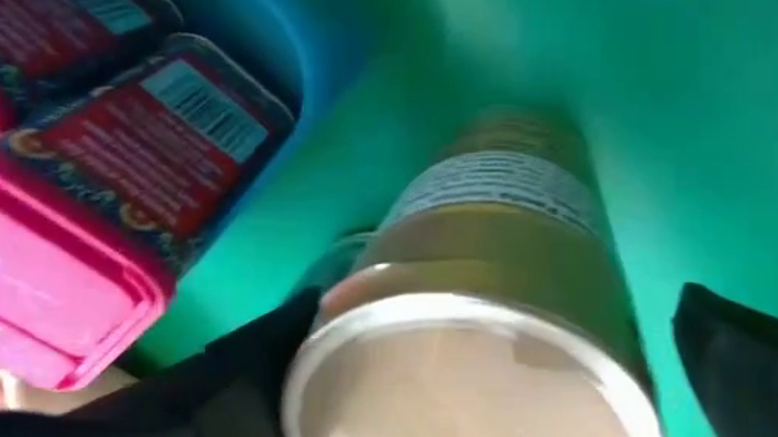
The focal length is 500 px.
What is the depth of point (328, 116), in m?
0.18
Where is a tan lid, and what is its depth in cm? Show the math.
Location: (457, 400)
Opposite edges: (284, 396), (646, 396)
Apparent size = 646 - 284 = 362 px
Actual size ~ 5.4 cm
Distance = focal length * actual size / apparent size = 500 * 5.4 / 362 = 7.5 cm
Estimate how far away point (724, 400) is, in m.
0.09
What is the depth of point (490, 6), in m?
0.15
